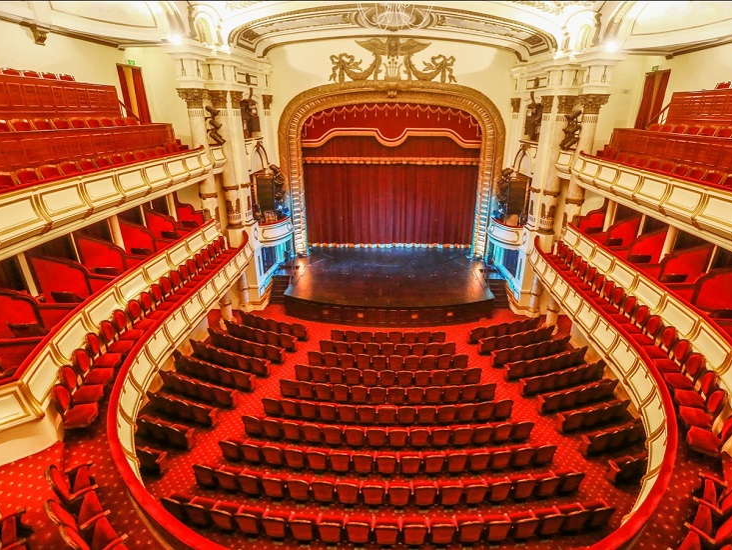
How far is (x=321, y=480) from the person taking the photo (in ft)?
16.1

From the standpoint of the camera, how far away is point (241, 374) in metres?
7.13

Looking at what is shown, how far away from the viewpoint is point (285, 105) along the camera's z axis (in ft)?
39.0

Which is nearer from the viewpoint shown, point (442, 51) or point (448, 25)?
point (448, 25)

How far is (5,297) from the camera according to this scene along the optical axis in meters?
5.06

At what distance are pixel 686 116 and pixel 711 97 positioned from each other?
2.02 feet

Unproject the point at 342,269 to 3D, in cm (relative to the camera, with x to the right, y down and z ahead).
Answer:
(-68, -16, 1209)

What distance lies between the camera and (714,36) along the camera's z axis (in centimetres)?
636

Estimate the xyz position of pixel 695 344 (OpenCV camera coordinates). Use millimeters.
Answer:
(4035, 849, 4892)

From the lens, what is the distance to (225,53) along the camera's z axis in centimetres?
887

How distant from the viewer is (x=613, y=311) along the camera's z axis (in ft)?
21.2

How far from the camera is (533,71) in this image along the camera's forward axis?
10.2m

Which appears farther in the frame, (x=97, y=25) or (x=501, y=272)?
(x=501, y=272)

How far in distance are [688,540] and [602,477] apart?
211cm

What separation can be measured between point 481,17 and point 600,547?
8.84 m

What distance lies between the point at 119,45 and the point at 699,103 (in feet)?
40.4

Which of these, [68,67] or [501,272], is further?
[501,272]

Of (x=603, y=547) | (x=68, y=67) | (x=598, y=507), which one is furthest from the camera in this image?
(x=68, y=67)

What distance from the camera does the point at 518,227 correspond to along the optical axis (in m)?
10.7

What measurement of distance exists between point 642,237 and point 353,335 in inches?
231

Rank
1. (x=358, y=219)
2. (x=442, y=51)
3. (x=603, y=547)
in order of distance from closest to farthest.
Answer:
(x=603, y=547)
(x=442, y=51)
(x=358, y=219)

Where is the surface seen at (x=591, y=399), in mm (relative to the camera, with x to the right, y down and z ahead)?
(3658, 2012, 6542)

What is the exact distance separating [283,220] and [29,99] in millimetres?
5699
